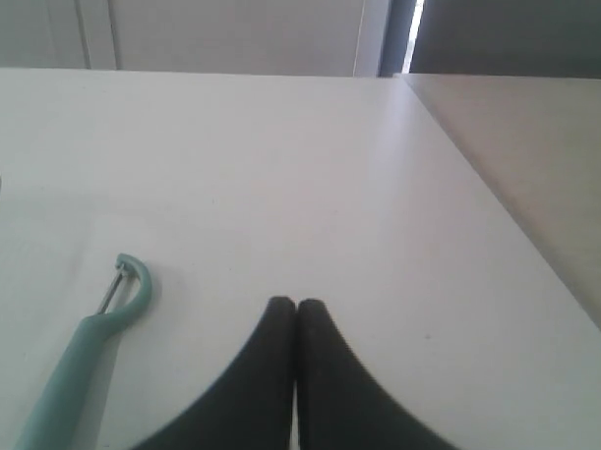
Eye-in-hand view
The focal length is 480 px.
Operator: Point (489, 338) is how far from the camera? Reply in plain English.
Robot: Approximately 332 mm.
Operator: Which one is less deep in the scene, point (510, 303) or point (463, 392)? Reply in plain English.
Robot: Point (463, 392) is nearer the lens.
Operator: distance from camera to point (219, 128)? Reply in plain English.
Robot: That's 566 mm.
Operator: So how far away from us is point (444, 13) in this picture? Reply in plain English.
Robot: Around 888 mm.
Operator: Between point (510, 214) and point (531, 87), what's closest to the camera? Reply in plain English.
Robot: point (510, 214)
